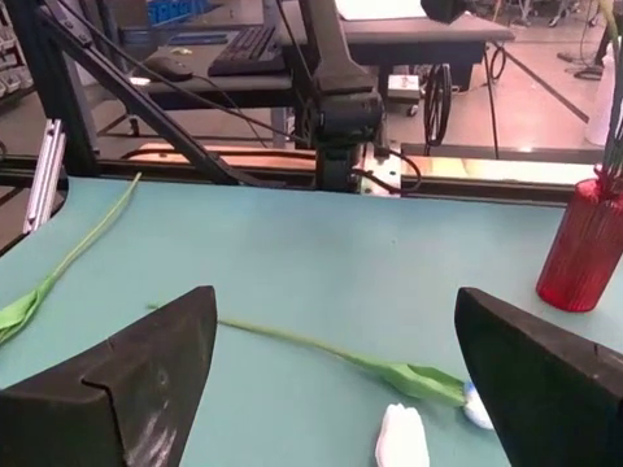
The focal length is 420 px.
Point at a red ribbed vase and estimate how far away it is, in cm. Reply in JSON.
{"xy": [606, 208], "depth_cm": 32.5}
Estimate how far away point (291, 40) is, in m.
0.89
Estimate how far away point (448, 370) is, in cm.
33.4
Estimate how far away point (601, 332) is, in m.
0.36
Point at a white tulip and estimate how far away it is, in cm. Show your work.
Location: (410, 432)
Endpoints: (379, 435), (425, 435)
Size in pixels = 425 - 379 = 46 px
Real size ≈ 2.8 cm
Distance = focal length * real size / size in pixels = 420 * 2.8 / 46 = 25.6 cm
